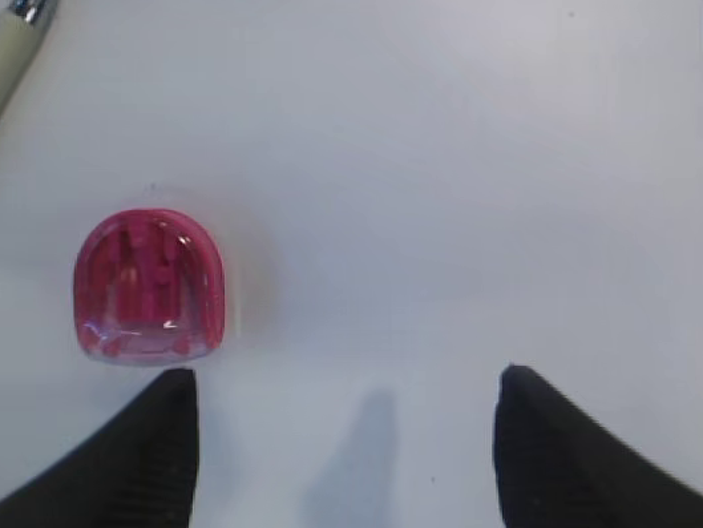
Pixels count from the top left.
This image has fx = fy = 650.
The z-distance from the camera to pixel (324, 220) is 18.2 cm.
Along the camera's viewing axis, pixel (293, 60) is 17.8 cm out.
The range from the camera to pixel (202, 84) is 17.9 cm.
The distance from the camera to pixel (403, 262) is 18.4 cm.
The distance of pixel (215, 450) from pixel (453, 408) is about 6.9 cm.
